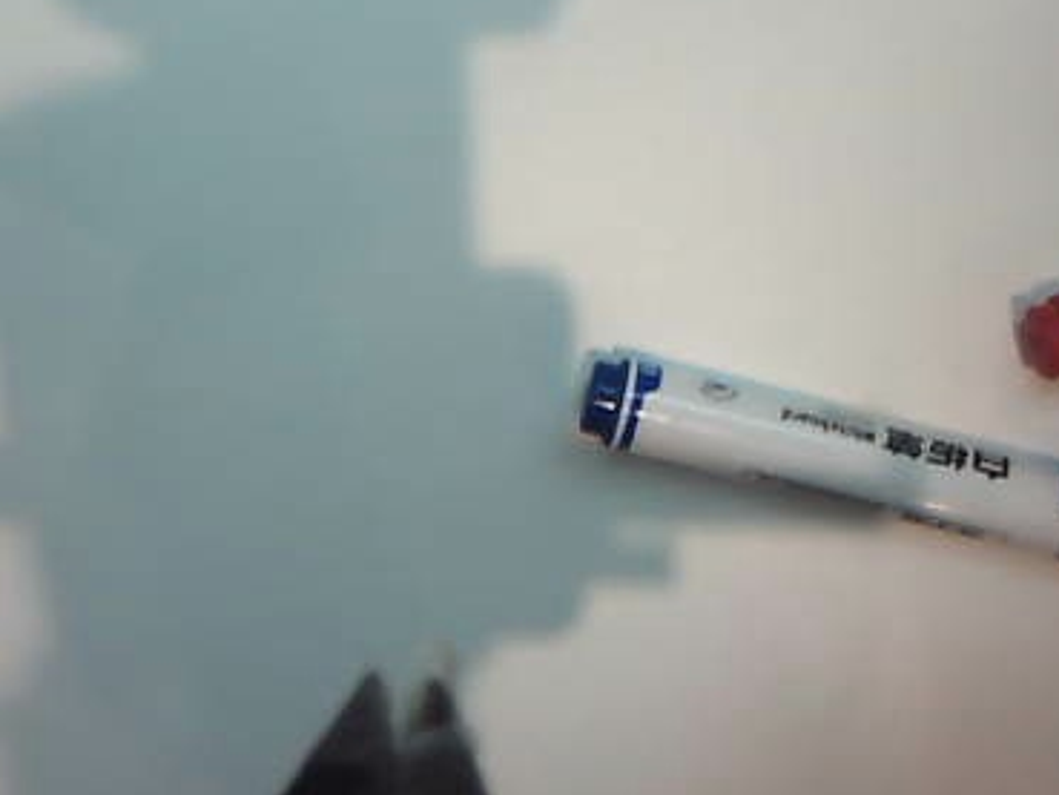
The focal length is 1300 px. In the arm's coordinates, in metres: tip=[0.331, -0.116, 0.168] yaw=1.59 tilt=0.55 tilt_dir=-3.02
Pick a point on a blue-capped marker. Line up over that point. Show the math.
Blue-capped marker: pixel (652, 406)
Where the gripper would land: (518, 451)
Offset right in the image ≈ 0.023 m
Offset up in the image ≈ 0.011 m
Image right, in the arm's axes = (cos(yaw), sin(yaw)) = (cos(1.59), sin(1.59)) = (-0.019, 1.000)
Image up, in the arm's axes = (-sin(yaw), cos(yaw)) = (-1.000, -0.019)
Move = offset right × image right + offset up × image up = 0.023 × (-0.019, 1.000) + 0.011 × (-1.000, -0.019) = (-0.011, 0.023) m
New position = tip + move = (0.331, -0.116) + (-0.011, 0.023) = (0.320, -0.093) m
Distance to move = √((-0.011)² + 0.023²) = 0.025 m
Lined up to begin with (within 0.02 m)? 0.025 ≥ 0.02, so no
